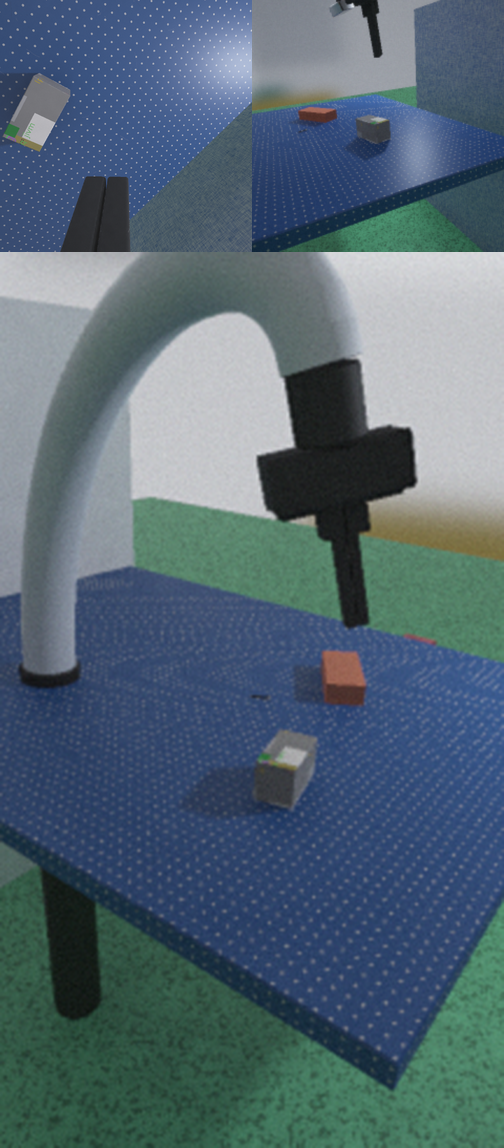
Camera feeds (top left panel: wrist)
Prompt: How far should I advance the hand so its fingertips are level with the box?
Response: 13.0 cm.

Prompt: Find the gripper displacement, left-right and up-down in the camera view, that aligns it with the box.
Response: Left by 9.4 cm and up by 1.4 cm.

